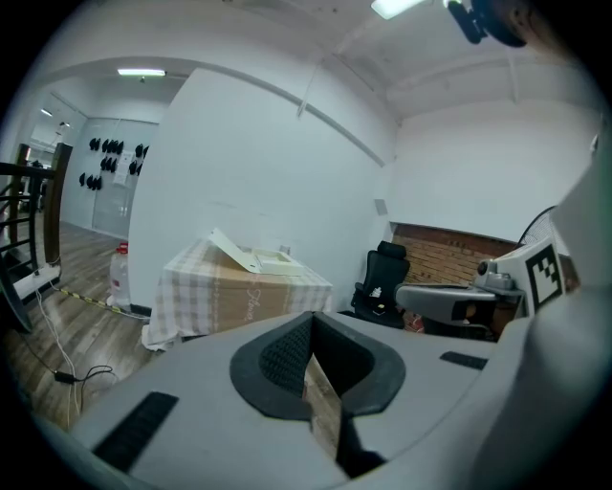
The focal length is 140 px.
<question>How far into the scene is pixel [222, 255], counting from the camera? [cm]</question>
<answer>~76.3cm</answer>
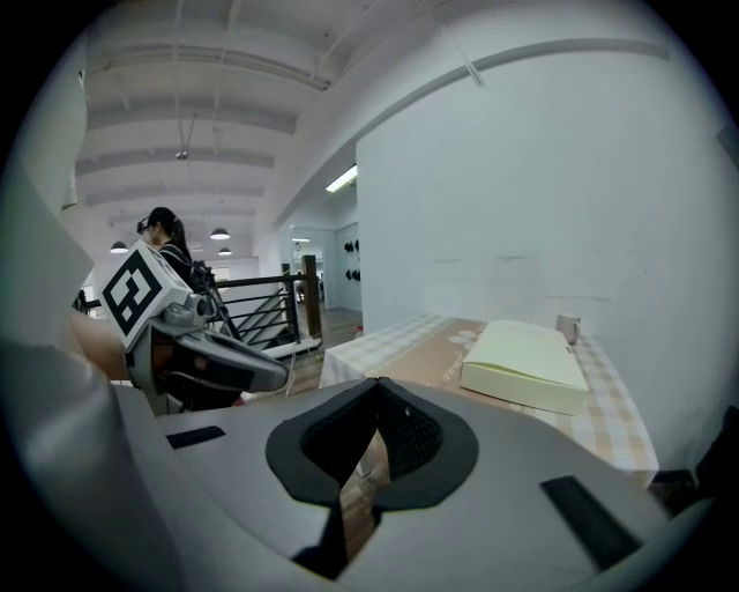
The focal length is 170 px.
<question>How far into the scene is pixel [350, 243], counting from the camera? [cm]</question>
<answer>~463.3cm</answer>
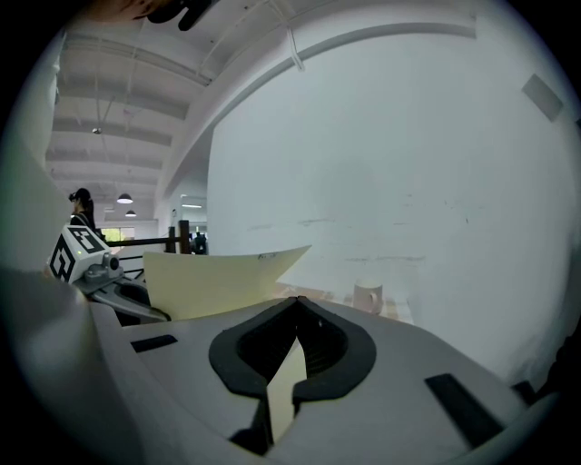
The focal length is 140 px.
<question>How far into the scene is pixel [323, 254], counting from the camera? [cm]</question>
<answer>~52.5cm</answer>
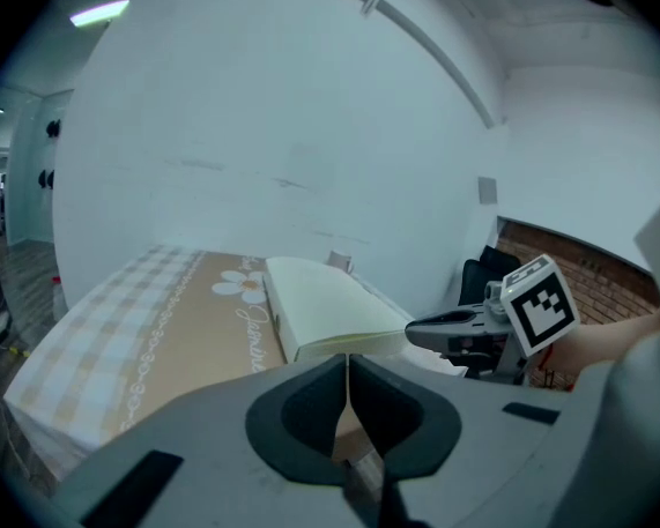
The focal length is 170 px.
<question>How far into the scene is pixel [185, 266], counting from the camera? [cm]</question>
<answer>~41.0cm</answer>
